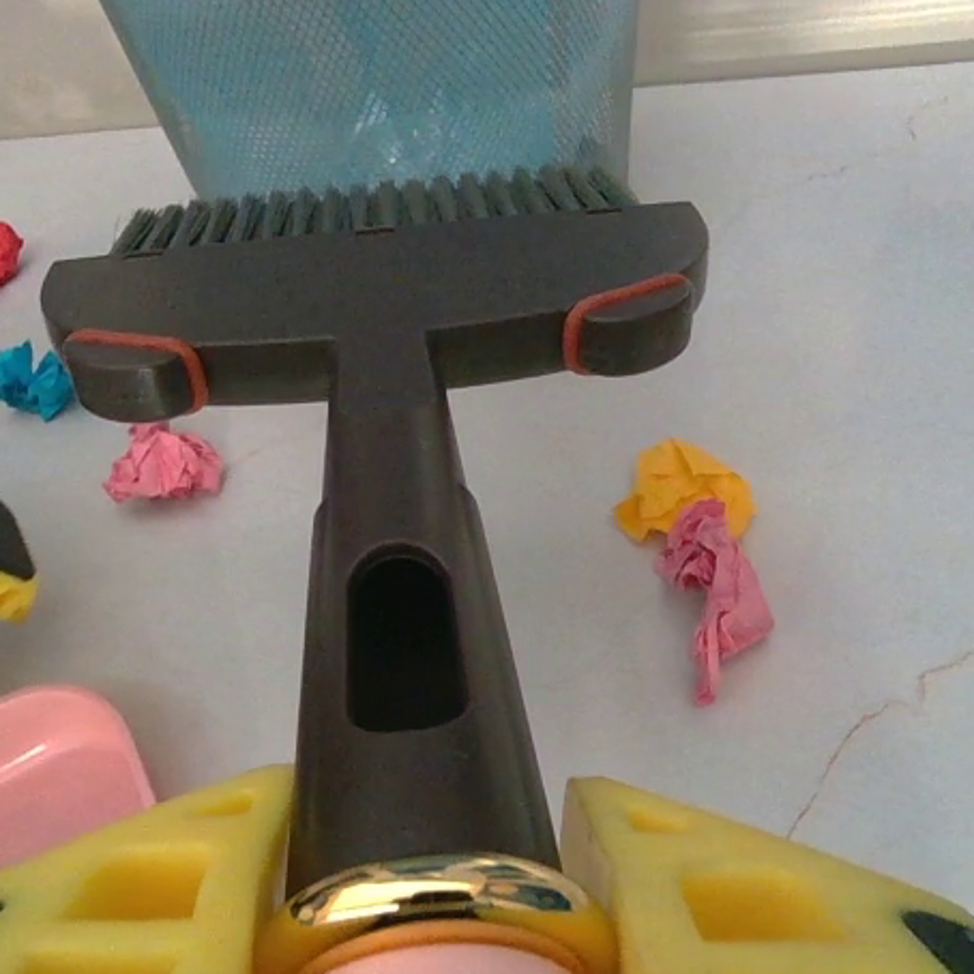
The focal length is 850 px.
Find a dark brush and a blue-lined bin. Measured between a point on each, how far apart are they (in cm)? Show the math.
Dark brush: pixel (378, 322), depth ≈ 15.0 cm
Blue-lined bin: pixel (378, 89), depth ≈ 30.3 cm
Gap in the image plane ≈ 12.0 cm
Depth gap = 30.3 - 15.0 = 15.3 cm
Total distance = sqrt(gap in the image plane^2 + depth gap^2) = sqrt(12.0^2 + 15.3^2) = 19.4 cm
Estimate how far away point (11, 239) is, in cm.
53.4
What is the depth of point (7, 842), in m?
0.29
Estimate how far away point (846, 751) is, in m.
0.26
